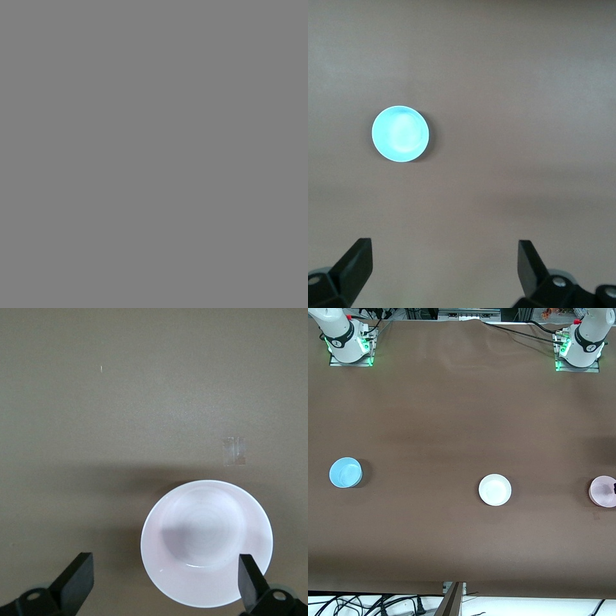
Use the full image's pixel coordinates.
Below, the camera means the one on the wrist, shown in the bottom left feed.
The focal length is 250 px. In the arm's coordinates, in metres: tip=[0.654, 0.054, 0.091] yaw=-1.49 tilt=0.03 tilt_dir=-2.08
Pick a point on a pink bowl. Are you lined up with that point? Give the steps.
Pink bowl: pixel (200, 533)
Where the gripper would land: (169, 513)
Error right in the picture ~ 0.032 m
Error up in the picture ~ -0.023 m
Picture right, in the arm's axes = (cos(yaw), sin(yaw)) = (cos(-1.49), sin(-1.49)) = (0.081, -0.997)
Picture up, in the arm's axes = (-sin(yaw), cos(yaw)) = (0.997, 0.081)
Move = error right * picture right + error up * picture up = 0.032 * (0.081, -0.997) + (-0.023) * (0.997, 0.081) = (-0.020, -0.034) m
Goal = tip + move = (0.654, 0.054) + (-0.020, -0.034) = (0.634, 0.020) m
Length of the move = sqrt((-0.020)**2 + (-0.034)**2) = 0.039 m
Lined up (within 0.02 m)? 0.039 >= 0.02, so no
